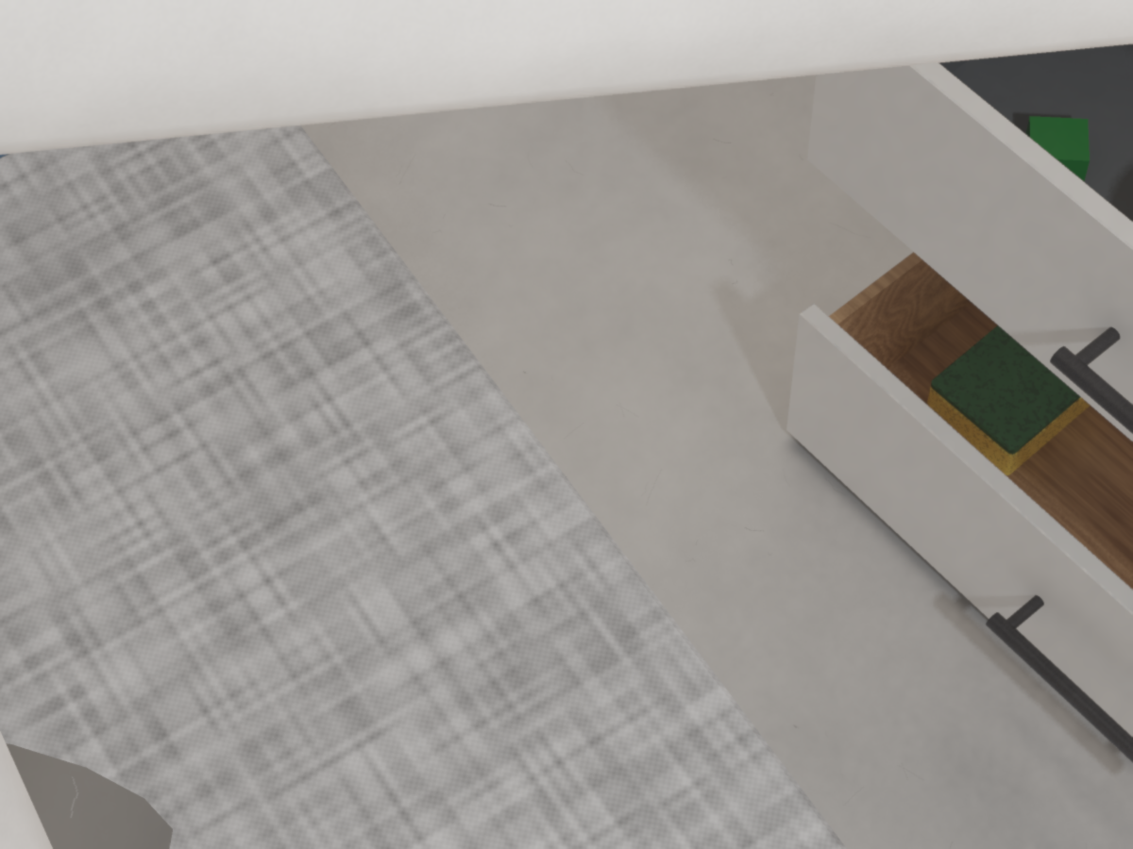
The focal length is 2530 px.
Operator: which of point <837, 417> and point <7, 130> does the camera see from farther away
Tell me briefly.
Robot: For point <837, 417> versus point <7, 130>, the deeper object is point <837, 417>.
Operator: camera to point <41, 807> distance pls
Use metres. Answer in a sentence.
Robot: Relative to the camera, point <41, 807> sits at a depth of 0.61 m.
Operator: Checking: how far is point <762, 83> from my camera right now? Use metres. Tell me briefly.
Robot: The scene depth at point <762, 83> is 1.81 m.
